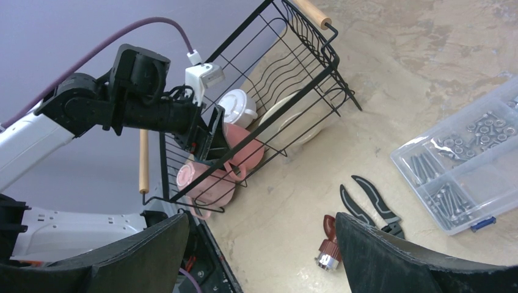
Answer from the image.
The along-axis distance from the fingertips to the pink mug seen at (212, 191) works out to 281 mm.
The left-right offset of the pink mug seen at (212, 191) with respect to the end effector is 103 mm to the left.
